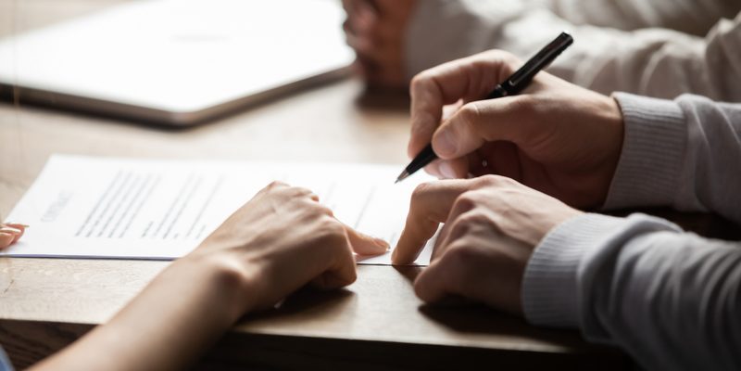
what depth is the surface at column 696, row 118 at
A rough figure will do.
=> Approximately 76 cm.
Please report the distance between the lens and the surface at column 609, row 132. A rough figure will do.
=> Approximately 76 cm.
How much is the distance from the surface at column 609, row 132 to the gray knit cuff near column 648, row 153? A rough figure will do.
=> Approximately 3 cm.
nearer the camera? the gray knit cuff near column 648, row 153 or the surface at column 509, row 239
=> The surface at column 509, row 239.
Determine the distance from the surface at column 436, row 220 to the black pen near column 502, row 92. A rough figure will do.
=> Approximately 12 cm.
